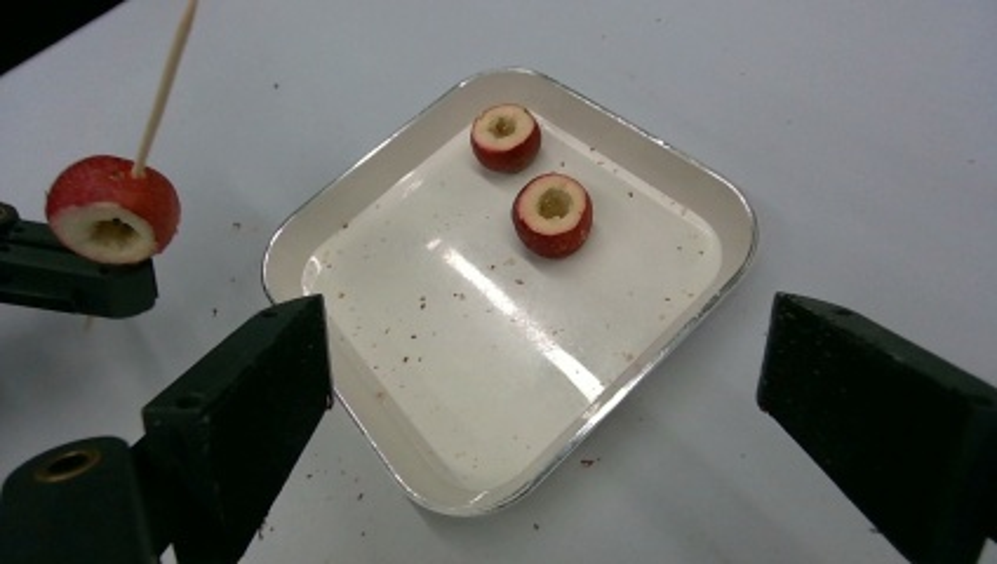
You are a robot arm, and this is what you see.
<question>Determine the physical width of the white tray at (497, 341).</question>
<answer>151 mm</answer>
<question>gripper aperture needed for the fruit slice at (551, 205)?</question>
<answer>28 mm</answer>
<question>Give me the range from the camera to the fruit slice at (551, 205).</question>
<answer>197 mm</answer>
<question>Estimate how far from the lens the white tray at (497, 341) is.</question>
<answer>186 mm</answer>
